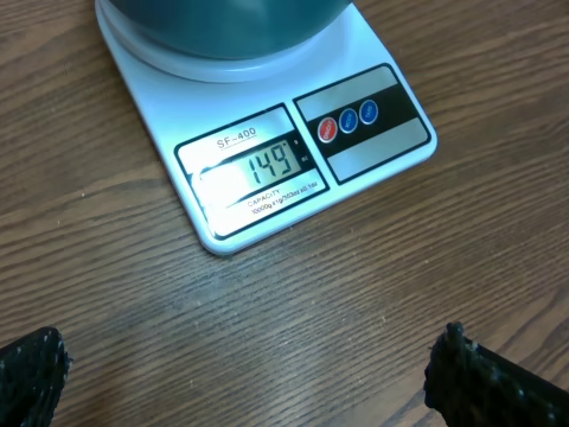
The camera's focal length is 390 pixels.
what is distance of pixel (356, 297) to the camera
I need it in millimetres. Around 211 mm
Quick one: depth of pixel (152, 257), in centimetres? Around 19.9 cm
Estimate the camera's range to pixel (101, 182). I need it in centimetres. Around 20.8 cm
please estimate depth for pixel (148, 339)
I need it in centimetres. Around 18.6 cm
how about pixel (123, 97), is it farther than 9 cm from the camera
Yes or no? Yes
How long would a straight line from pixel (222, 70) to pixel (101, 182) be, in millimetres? Around 91 mm
